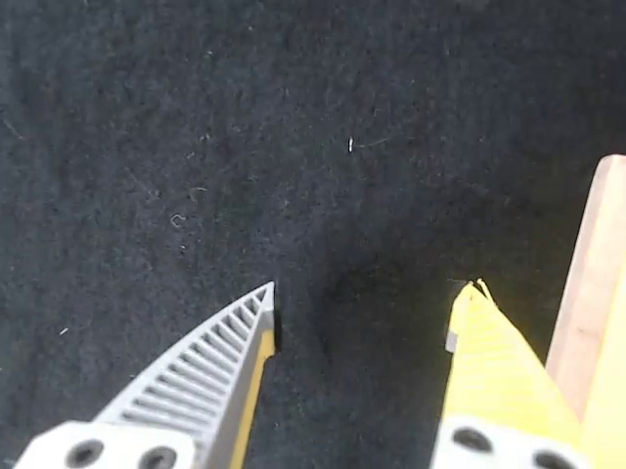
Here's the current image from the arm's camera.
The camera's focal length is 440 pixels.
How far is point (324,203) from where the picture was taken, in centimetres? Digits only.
14.3

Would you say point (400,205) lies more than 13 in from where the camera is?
no

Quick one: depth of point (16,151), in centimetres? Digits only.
15.6

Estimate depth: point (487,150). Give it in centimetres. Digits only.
13.7

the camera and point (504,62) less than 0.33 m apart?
yes

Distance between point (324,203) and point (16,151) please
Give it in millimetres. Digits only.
109

